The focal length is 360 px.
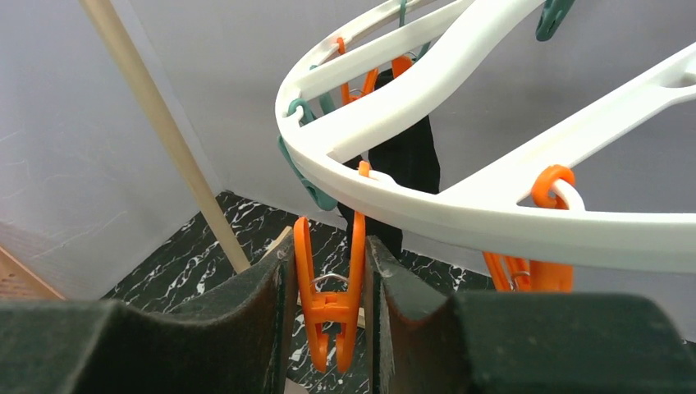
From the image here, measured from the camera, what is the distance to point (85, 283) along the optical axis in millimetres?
668

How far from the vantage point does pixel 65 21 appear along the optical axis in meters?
0.555

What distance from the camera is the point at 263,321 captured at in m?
0.080

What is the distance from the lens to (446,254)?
2.020 feet

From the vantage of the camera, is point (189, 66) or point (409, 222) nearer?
point (409, 222)

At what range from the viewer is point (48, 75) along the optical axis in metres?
0.552

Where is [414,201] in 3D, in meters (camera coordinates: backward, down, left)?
(-0.120, 0.000, -0.022)

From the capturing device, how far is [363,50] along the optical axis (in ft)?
0.705

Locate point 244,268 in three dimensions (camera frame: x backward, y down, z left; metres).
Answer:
(-0.606, 0.115, 0.177)

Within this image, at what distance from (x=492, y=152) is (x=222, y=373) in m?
0.461

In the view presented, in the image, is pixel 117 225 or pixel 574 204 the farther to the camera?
pixel 117 225

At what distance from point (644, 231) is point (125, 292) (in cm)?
80.1

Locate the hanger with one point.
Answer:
(492,222)

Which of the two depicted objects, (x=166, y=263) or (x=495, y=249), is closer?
(x=495, y=249)

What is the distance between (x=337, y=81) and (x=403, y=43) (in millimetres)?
50

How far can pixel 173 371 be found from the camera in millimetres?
46

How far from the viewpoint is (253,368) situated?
0.071 m

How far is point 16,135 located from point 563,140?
0.717 m

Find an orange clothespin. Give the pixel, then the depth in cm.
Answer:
(332, 308), 13.0 cm
